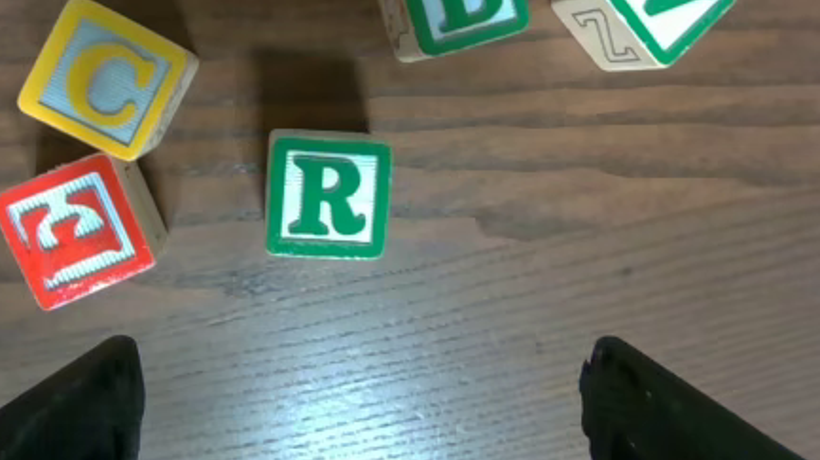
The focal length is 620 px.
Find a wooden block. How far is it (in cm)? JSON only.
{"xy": [112, 76], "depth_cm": 14.1}
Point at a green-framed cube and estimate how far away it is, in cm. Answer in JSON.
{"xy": [330, 165], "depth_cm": 15.1}
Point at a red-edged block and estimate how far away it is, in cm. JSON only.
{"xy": [82, 228], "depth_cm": 14.4}
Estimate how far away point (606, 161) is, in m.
0.196
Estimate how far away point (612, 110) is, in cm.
19.4
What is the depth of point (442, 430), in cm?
19.7
